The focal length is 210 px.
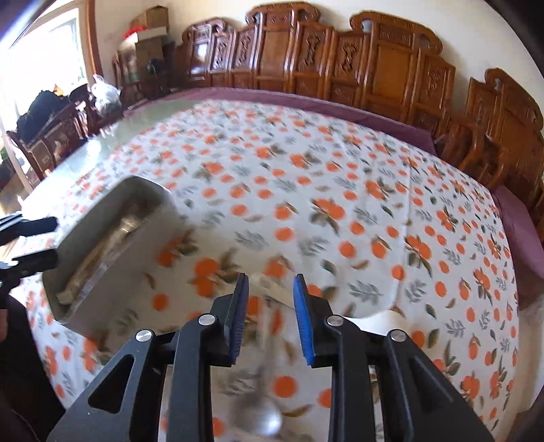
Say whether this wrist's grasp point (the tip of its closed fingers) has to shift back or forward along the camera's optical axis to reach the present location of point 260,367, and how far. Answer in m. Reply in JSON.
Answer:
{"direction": "forward", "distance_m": 0.025}

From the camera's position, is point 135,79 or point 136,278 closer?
point 136,278

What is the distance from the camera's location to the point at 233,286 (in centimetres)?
20.6

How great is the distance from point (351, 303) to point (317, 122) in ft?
1.49

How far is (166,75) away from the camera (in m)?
1.33

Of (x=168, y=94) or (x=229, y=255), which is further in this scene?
(x=168, y=94)

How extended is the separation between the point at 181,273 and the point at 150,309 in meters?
0.06

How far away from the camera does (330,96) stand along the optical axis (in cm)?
97.7

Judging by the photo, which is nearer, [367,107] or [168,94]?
[367,107]

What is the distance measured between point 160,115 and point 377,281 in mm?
798

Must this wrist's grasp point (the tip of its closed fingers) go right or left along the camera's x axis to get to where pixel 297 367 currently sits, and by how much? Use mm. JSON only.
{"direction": "right", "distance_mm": 22}

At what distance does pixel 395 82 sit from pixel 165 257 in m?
1.23

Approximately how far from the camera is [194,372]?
0.05 meters

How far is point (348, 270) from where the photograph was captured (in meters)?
0.21

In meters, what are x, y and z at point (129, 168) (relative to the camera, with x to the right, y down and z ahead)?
(-0.306, -0.132, 0.366)

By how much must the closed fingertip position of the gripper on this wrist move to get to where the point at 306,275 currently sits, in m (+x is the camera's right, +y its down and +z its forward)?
(0.036, 0.011, 0.084)

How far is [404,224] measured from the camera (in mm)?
256

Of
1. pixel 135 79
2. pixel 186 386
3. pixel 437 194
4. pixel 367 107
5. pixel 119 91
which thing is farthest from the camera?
pixel 135 79

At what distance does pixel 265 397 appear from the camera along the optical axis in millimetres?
135

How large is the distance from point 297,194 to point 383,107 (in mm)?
995

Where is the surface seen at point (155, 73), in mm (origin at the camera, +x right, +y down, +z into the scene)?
(-970, -1315, 1189)

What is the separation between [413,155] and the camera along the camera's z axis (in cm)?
39.4

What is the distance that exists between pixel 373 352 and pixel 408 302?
0.17m

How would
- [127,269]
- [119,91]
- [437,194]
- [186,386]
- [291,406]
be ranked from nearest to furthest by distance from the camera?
[186,386]
[291,406]
[127,269]
[437,194]
[119,91]

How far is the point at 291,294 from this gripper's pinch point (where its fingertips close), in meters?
0.08

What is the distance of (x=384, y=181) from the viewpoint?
31.9cm

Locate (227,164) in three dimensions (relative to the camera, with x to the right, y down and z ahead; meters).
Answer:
(-0.075, -0.113, 0.347)
